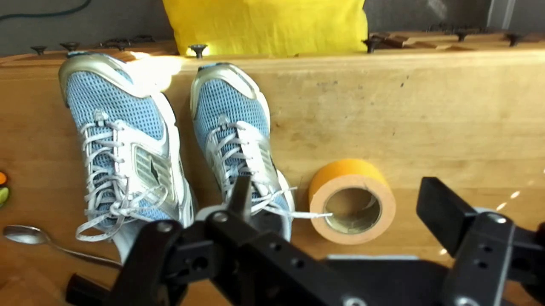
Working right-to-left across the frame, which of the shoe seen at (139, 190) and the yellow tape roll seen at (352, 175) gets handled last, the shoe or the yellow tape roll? The shoe.
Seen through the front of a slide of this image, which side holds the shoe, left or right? Left.
